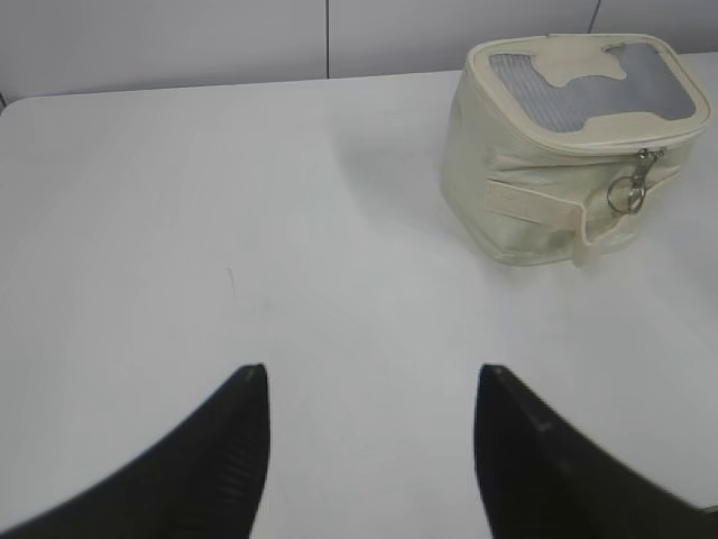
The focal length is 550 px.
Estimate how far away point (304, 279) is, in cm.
49.2
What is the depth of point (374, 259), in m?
0.509
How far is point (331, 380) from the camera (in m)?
0.421
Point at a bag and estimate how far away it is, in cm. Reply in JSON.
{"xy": [572, 128], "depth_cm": 42.5}
